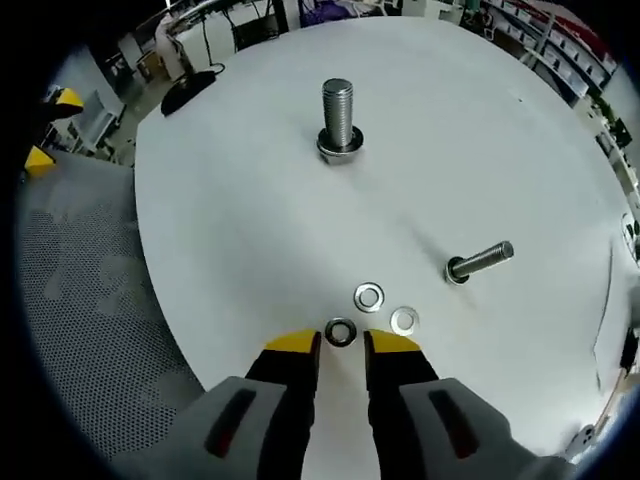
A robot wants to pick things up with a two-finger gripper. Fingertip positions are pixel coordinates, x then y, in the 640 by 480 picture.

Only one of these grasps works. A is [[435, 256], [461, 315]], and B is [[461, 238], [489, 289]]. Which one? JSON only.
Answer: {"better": "B", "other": "misses"}

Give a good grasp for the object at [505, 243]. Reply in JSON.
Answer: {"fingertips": [[467, 239], [483, 289]]}

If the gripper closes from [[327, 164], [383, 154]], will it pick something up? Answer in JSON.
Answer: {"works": false, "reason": "misses"}

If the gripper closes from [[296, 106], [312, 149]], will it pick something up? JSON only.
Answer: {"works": false, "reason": "slips"}

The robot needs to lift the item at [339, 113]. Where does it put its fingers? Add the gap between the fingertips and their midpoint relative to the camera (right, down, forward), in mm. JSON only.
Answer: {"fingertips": [[304, 121], [372, 118]], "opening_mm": 47, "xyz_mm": [3, -83, 130]}

